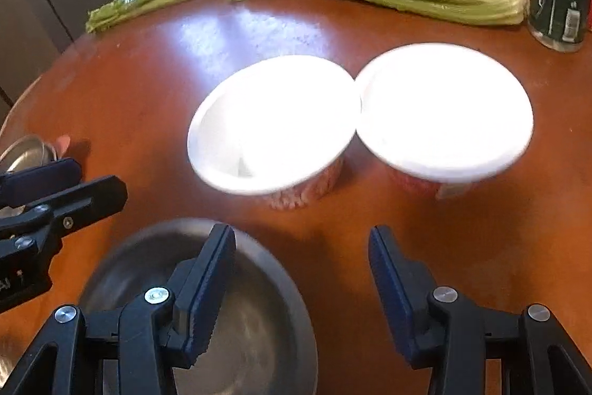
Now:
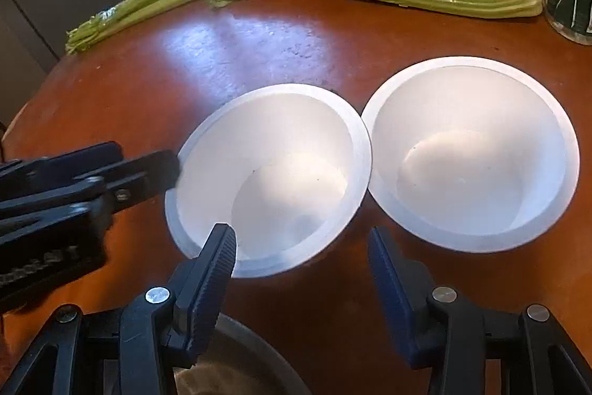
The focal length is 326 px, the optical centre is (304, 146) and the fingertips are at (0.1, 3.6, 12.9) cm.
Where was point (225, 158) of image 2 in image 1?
[234, 117]
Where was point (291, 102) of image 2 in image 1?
[295, 72]
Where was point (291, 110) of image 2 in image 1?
[294, 78]
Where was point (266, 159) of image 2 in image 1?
[271, 116]
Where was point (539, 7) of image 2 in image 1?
[520, 16]
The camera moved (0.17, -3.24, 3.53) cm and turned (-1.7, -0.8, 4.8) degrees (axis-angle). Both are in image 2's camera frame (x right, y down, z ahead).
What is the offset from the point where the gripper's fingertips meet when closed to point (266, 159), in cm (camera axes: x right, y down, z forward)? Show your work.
In image 1: (271, 116)
Lens distortion: small
Without the rotation = (271, 116) rotated by (1.7, 0.8, -4.8) degrees = (273, 109)
Parallax in y = 109 - 159 = -50 px
Pixels from centre = 109 - 146 = -37 px
Depth = (focal length × move down - pixels from centre × move ahead) / parallax = (326 × (-3.24) - (-37) × 3.53) / (-50) = (-1056.24 - (-130.61)) / (-50) = -925.63 / (-50) = 18.5 cm
Right of the camera = (x - centre x) × depth / focal length = (266 - 304) × 18.5 / 326 = -2.2 cm
Down from the camera = (y - centre y) × depth / focal length = (159 - 146) × 18.5 / 326 = 0.7 cm
Offset = (right, down, depth) - fingertips = (-2.2, 0.7, 18.5) - (0.1, 3.6, 12.9) = (-2.3, -2.9, 5.6) cm
Between the fingers? no
